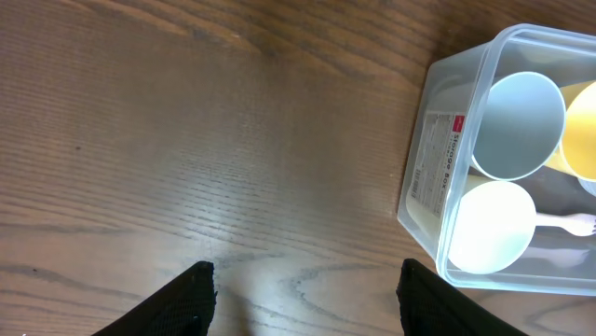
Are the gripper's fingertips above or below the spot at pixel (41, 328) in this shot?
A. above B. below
A. above
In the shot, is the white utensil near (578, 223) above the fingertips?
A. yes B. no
A. yes
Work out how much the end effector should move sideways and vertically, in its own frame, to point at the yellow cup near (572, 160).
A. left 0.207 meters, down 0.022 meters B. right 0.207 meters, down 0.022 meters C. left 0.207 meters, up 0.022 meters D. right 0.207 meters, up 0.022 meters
B. right 0.207 meters, down 0.022 meters
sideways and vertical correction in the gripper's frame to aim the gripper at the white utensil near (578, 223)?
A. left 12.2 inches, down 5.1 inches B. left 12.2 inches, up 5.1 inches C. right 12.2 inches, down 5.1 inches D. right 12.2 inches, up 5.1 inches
C. right 12.2 inches, down 5.1 inches
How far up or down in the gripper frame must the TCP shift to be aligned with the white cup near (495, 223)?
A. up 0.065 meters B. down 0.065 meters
B. down 0.065 meters
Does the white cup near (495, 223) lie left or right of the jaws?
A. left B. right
B. right
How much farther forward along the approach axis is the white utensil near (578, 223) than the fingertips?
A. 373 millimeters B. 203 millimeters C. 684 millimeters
B. 203 millimeters
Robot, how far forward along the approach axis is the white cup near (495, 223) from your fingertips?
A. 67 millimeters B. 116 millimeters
B. 116 millimeters
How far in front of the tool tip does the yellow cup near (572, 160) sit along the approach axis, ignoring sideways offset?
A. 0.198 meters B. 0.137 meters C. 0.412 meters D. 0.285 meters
B. 0.137 meters
